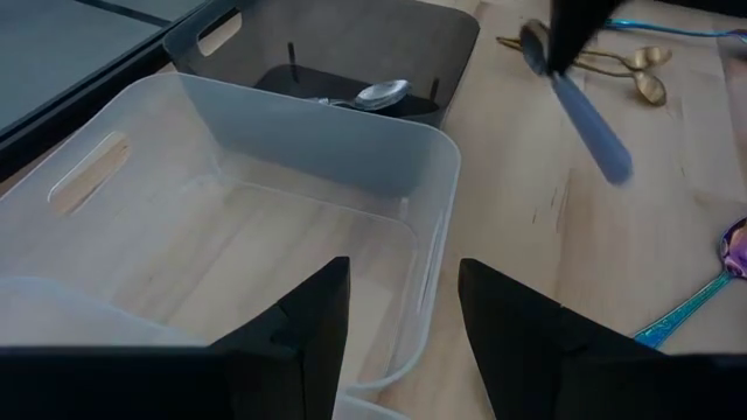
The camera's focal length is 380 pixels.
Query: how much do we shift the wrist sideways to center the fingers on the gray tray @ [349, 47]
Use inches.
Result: Estimate: 1.4 in left.
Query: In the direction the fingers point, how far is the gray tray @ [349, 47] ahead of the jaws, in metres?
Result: 0.280 m.
